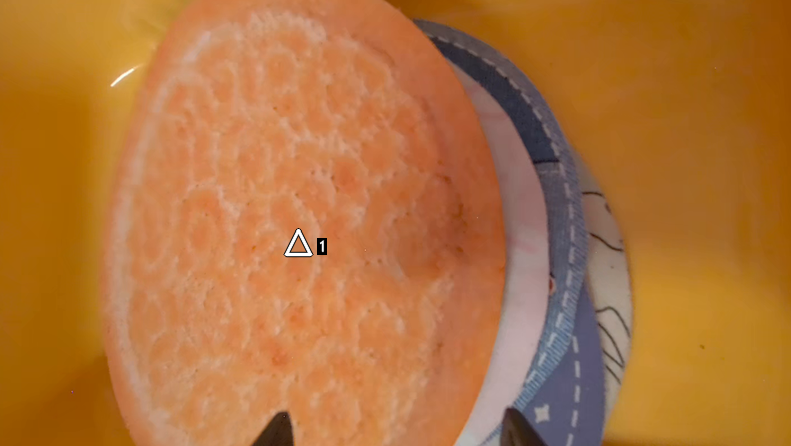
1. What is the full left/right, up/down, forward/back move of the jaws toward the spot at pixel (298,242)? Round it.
4 centimetres to the left, 1 centimetre up, 6 centimetres forward
